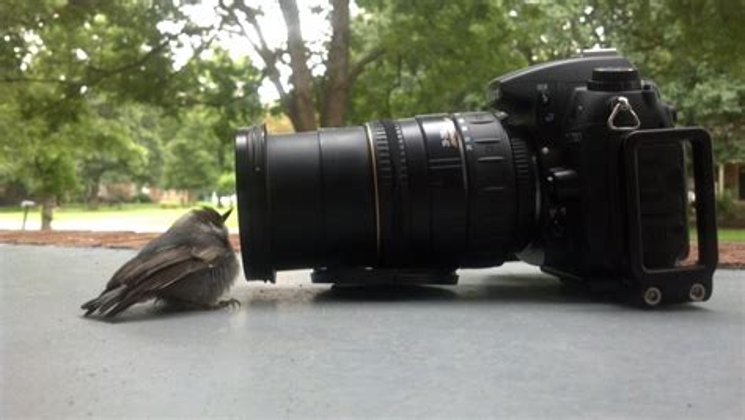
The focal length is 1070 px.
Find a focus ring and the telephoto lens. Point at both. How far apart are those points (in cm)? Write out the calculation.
Focus ring: pixel (488, 187), depth ≈ 59.9 cm
Telephoto lens: pixel (384, 200), depth ≈ 59.8 cm
Gap across the image ≈ 5.9 cm
Depth gap = 59.9 - 59.8 = 0.1 cm
Total distance = sqrt(gap across the image^2 + depth gap^2) = sqrt(5.9^2 + 0.1^2) = 5.9 cm
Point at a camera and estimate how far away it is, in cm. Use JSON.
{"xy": [491, 187], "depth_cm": 59.9}
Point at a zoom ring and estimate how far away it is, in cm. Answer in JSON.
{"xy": [390, 187], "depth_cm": 59.8}
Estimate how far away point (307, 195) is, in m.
0.594
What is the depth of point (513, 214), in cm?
60.4
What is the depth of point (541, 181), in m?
0.608
